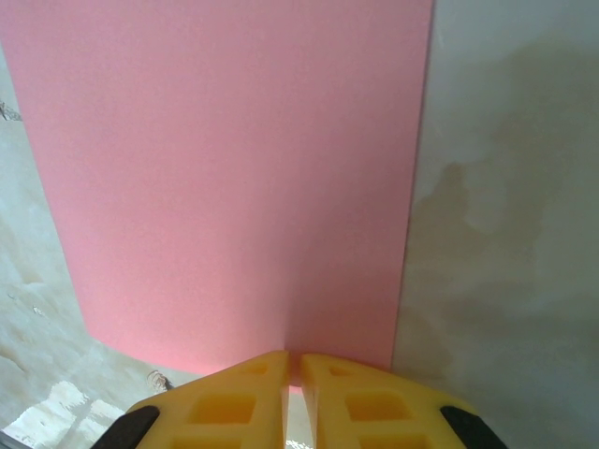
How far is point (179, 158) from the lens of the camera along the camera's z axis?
0.262ft

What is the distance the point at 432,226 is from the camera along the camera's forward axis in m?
0.063

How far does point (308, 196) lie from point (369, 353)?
0.121 ft

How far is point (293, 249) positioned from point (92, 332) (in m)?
0.095

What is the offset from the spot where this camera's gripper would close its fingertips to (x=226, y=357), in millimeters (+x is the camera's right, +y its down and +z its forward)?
(-21, 1, 8)

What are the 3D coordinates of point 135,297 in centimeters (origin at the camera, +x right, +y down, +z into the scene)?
(-4.9, 2.1, 10.8)

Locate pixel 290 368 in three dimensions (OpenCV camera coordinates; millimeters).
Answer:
(-2, 35, 92)

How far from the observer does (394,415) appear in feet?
0.227

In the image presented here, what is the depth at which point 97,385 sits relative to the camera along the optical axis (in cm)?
14.7

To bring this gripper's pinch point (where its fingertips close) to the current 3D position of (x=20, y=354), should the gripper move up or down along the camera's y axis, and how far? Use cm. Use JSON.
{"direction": "down", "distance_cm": 2.3}

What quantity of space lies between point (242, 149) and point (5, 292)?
0.138 m

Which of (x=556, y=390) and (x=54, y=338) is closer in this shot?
(x=556, y=390)

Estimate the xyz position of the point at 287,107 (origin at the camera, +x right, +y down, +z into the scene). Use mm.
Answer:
(-2, -21, 65)

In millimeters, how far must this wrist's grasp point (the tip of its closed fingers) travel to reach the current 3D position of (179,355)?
41

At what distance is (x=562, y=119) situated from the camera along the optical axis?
0.049m

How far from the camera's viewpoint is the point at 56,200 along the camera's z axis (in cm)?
10.5

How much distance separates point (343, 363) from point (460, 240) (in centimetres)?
3.8

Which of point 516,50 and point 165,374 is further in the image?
point 165,374

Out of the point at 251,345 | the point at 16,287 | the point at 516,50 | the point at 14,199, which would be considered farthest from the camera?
the point at 16,287

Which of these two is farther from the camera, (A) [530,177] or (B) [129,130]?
(B) [129,130]

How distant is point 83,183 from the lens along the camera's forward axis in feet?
0.318

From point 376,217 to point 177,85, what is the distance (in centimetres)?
4.7

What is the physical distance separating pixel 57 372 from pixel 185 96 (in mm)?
149

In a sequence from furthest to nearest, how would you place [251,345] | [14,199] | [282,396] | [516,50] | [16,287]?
[16,287], [14,199], [251,345], [282,396], [516,50]

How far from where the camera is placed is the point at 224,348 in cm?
10.1

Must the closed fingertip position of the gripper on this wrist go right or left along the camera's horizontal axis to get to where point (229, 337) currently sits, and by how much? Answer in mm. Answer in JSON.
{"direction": "left", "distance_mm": 19}

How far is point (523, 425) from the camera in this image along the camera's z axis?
7.1 centimetres
